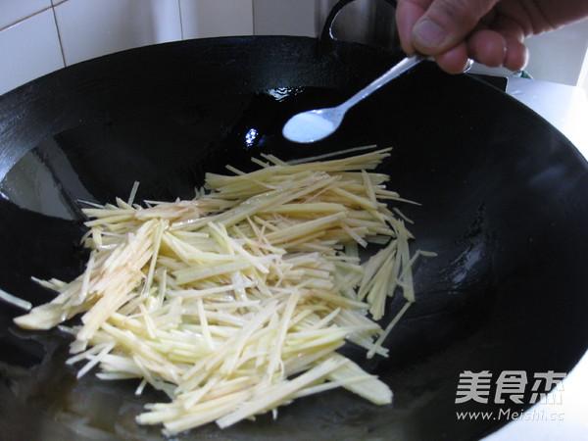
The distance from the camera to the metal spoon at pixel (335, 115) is 0.468m.
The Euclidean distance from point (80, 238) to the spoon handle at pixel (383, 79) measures 0.177m.
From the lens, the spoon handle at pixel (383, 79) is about 0.442m away.
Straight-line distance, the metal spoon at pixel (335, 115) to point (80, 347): 0.188m.
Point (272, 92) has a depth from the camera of 0.493m.
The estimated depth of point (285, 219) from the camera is 0.451m.
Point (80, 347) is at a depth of 0.374m.
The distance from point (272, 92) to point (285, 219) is 0.085m.
